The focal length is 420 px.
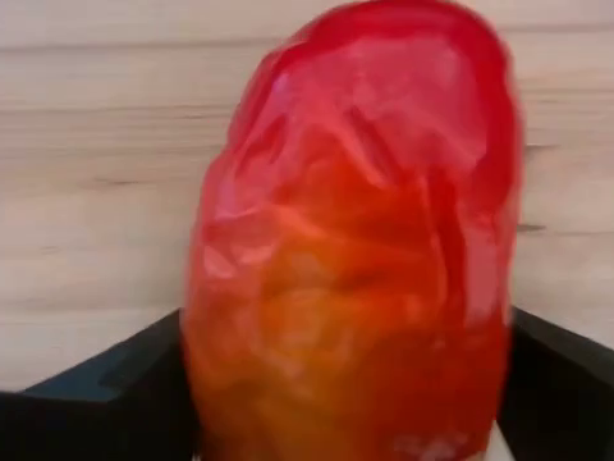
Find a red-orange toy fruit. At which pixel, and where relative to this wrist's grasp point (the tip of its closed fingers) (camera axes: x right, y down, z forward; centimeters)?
[351,231], offset (-0.4, -1.9, -4.8)

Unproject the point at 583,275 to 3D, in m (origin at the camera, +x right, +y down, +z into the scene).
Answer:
(0.077, 0.013, 0.114)

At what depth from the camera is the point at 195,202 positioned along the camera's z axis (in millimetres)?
118

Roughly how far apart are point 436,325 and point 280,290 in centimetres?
2.4

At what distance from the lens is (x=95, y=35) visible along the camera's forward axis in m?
0.118

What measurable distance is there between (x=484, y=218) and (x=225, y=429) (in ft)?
0.175

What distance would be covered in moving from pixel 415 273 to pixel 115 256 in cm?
9.2

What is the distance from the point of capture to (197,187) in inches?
4.63

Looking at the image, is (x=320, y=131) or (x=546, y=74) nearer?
(x=320, y=131)

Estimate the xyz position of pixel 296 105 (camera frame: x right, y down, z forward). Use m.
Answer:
(-0.002, -0.020, 0.065)

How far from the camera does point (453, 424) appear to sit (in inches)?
2.54

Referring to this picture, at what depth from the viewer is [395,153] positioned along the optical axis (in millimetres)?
63

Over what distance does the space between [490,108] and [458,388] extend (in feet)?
0.148

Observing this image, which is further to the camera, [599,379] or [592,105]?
[592,105]

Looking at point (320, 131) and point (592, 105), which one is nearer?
point (320, 131)

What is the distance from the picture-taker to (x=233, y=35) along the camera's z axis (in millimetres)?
116

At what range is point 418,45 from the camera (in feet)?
0.219

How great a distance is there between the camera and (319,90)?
0.065 m
